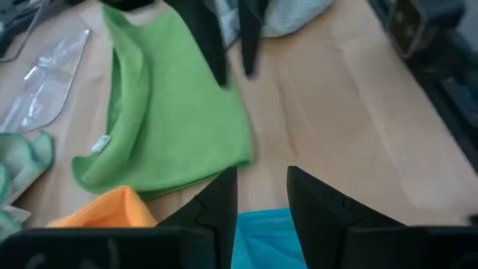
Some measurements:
TCP lateral offset to the cloth @ (116, 210) (inches; use signs: + is right):
-4.5
left or right from the fingertips to the green towel @ (178, 129):
left
fingers to the green towel @ (178, 129) forward along the gripper's pointing direction (inches):
6.1
the cloth @ (116, 210) camera range (inches):
8.0
the cloth @ (116, 210) vertical offset from gripper line, gripper frame (inches; positive means down):
2.8
